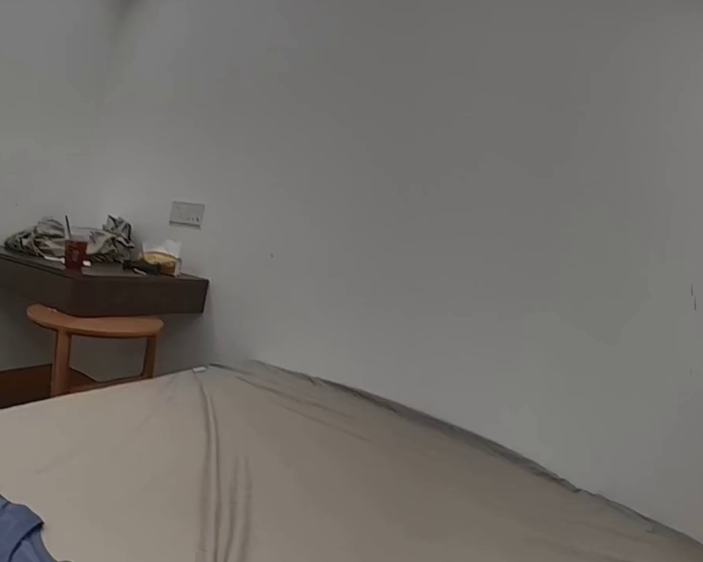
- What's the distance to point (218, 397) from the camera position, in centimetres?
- Close to 109.0 centimetres.
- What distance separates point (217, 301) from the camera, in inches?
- Maybe 65.8 inches.
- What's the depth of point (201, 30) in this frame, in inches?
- 70.3 inches, roughly.
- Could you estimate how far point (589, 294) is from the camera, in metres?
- 1.230 metres, roughly.
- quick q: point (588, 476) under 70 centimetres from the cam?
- no
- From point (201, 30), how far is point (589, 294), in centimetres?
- Best guess: 182.7 centimetres.
